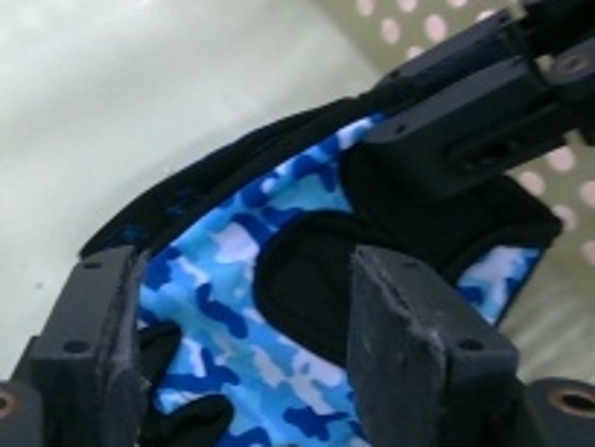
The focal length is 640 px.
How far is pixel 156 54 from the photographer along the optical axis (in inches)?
9.66

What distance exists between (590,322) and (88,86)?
0.652 feet

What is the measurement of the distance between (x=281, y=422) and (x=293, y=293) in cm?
3.6

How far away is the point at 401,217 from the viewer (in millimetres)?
180

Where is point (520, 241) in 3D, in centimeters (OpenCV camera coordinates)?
(6.0, 0.5, 18.4)

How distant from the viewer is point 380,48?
0.26 meters

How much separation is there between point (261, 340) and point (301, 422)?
25 mm

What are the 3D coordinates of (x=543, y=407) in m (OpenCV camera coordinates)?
(0.026, 0.020, 0.071)

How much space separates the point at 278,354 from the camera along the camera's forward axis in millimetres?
176

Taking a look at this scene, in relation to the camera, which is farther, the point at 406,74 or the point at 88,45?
the point at 88,45

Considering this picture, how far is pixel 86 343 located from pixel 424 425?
0.04 m

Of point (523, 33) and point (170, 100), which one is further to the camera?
point (170, 100)

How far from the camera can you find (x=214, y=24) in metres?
0.26

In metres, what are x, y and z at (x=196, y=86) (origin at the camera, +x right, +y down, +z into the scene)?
(-0.039, -0.053, 0.243)

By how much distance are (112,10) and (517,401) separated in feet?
0.75

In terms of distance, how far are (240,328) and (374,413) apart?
8.5 cm

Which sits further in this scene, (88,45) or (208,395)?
(88,45)

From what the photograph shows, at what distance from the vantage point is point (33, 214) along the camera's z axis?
20.6 cm

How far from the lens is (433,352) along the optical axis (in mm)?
77

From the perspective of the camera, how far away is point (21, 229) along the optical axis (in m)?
0.20

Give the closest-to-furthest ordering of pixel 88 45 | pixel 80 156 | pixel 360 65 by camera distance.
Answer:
pixel 80 156 → pixel 88 45 → pixel 360 65

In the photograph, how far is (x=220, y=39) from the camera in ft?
0.83

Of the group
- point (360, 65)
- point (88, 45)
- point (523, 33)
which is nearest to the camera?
point (523, 33)
